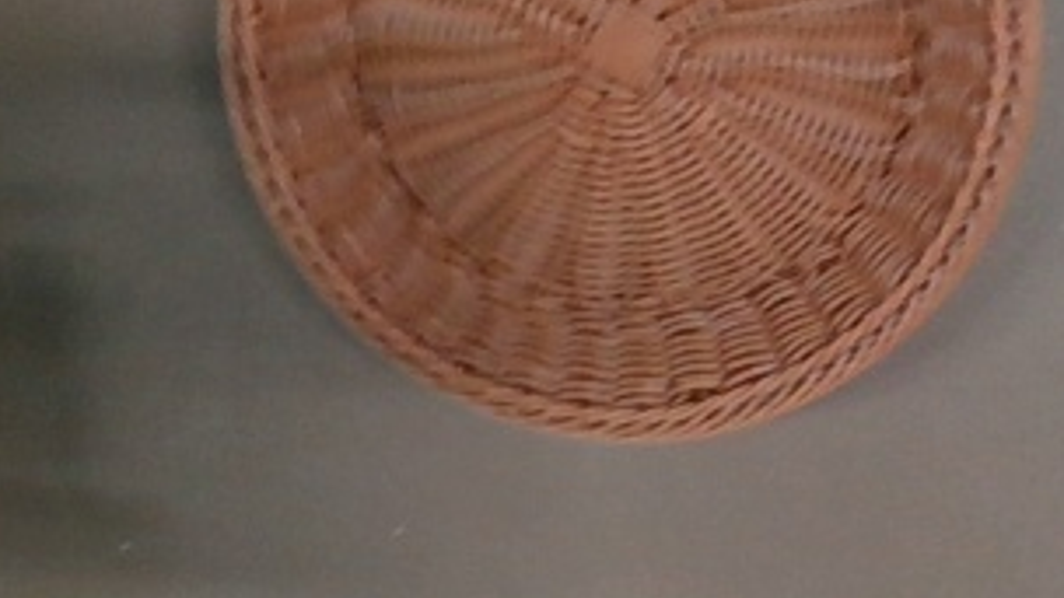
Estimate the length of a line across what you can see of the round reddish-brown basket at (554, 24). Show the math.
True size ≈ 29.2 cm
Edges: (222, 24), (1037, 24)
Size in pixels = 1037 − 222 = 815 px
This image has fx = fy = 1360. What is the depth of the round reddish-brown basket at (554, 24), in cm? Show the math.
Distance from the camera = focal length × true size / size in pixels = 1360 × 29.2 / 815 = 48.7 cm
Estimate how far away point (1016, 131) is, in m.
0.471
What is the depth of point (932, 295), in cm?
49.1
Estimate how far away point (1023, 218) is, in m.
0.538
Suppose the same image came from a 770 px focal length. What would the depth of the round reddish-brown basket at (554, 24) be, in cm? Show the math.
Distance from the camera = focal length × true size / size in pixels = 770 × 29.2 / 815 = 27.6 cm
